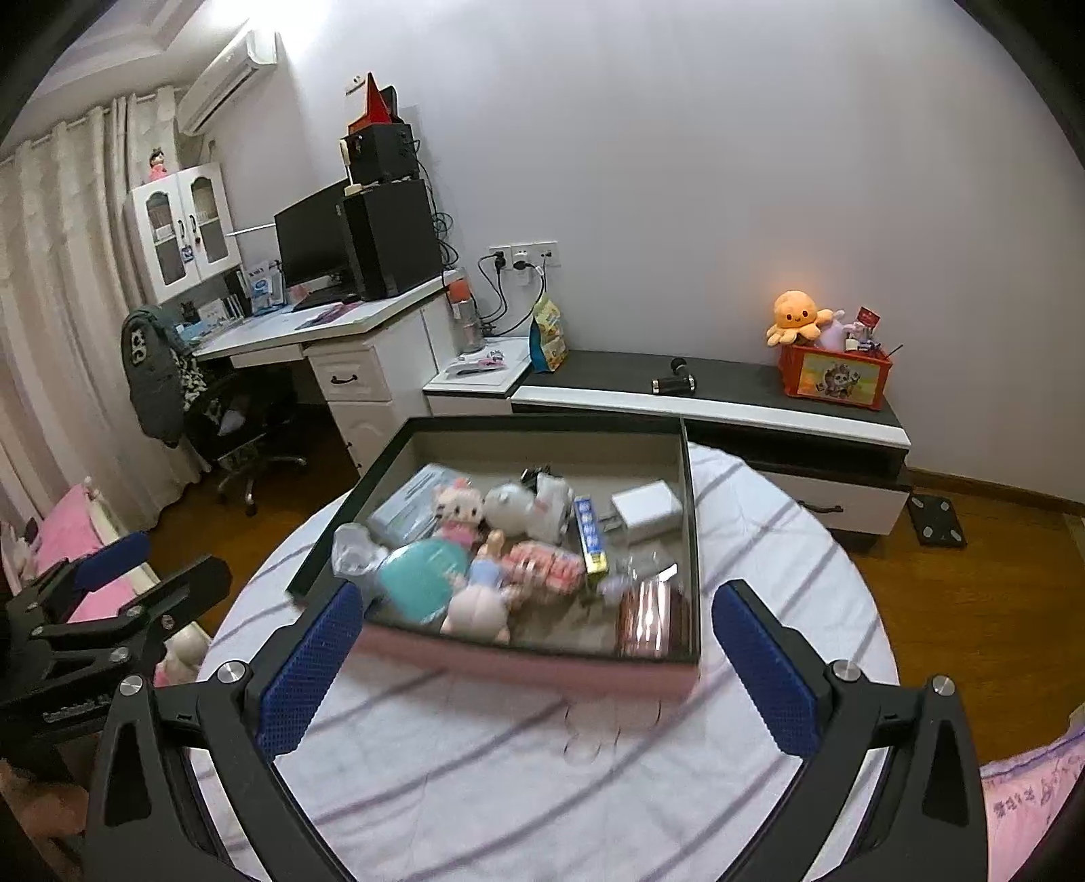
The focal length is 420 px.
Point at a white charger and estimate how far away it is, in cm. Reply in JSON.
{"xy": [645, 509], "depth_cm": 32.1}
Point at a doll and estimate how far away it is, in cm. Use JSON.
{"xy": [478, 600], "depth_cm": 25.6}
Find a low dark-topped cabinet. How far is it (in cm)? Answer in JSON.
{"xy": [713, 393], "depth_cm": 107.5}
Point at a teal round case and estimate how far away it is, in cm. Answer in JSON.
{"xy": [424, 577], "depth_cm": 26.6}
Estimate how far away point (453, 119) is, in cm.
102.6
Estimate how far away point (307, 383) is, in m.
2.09
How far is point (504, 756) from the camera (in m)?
0.21
